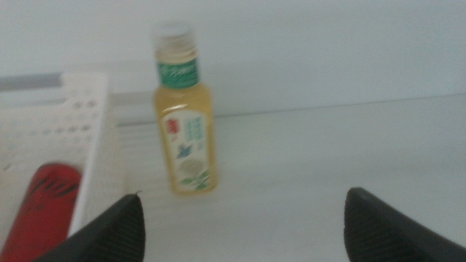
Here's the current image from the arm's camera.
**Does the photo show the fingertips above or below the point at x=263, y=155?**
below

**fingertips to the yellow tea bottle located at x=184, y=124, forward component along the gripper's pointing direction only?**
20.9 cm

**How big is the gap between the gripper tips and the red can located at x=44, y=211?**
26.6 cm

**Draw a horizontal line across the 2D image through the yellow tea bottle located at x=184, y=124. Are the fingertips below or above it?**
below

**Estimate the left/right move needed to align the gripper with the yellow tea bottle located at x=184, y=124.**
left by 5.2 cm

